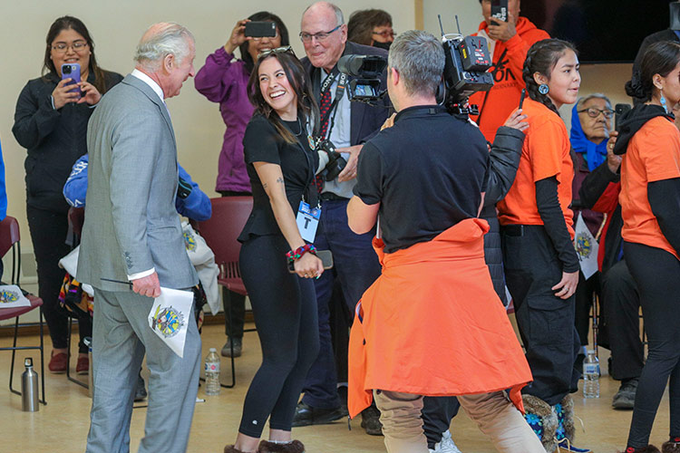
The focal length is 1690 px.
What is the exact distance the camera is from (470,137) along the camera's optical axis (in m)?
4.59

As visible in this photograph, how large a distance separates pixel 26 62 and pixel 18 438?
4.54 m

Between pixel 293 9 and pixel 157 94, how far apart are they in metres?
6.97

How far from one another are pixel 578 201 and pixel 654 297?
299cm

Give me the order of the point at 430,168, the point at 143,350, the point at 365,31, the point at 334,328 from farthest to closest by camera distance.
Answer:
the point at 365,31
the point at 334,328
the point at 143,350
the point at 430,168

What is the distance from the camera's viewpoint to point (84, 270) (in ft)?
17.1

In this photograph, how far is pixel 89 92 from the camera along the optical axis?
8491mm

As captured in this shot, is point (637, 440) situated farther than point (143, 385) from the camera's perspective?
No

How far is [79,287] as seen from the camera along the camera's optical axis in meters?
8.08

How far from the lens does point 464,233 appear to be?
4.48 metres

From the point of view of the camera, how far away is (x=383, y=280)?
4.62m

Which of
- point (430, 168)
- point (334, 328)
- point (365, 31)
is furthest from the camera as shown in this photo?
point (365, 31)

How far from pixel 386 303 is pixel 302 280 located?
5.16 ft

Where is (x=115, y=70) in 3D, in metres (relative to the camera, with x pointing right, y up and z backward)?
(-1.51, 1.05, -11.34)

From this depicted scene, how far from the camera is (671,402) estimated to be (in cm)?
625

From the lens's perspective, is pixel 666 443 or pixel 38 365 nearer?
pixel 666 443

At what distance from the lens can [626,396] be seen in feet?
25.6

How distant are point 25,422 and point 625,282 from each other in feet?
9.47

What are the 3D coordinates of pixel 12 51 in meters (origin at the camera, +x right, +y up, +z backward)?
(-2.12, 1.14, -10.93)

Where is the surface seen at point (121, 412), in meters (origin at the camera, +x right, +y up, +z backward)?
(-0.69, -0.58, -5.28)

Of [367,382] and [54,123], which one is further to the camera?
[54,123]

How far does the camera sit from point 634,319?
26.3 feet

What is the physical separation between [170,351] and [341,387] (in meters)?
2.93
